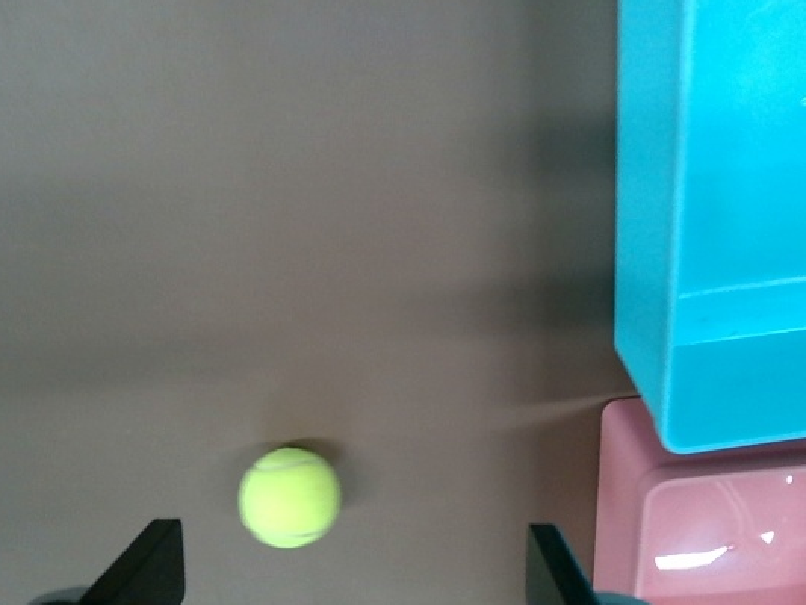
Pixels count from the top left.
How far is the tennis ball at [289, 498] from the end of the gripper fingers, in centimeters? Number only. 25.1
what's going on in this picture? a yellow-green tennis ball sits on a plain grayish surface between two dark gripper fingers, with a blue bin and a pink container off to the right.
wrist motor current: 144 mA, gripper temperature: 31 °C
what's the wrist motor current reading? 144 mA
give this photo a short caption tennis ball near blue and pink bins
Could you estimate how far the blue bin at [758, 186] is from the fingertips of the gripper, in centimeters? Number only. 34.1
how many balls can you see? there is one ball.
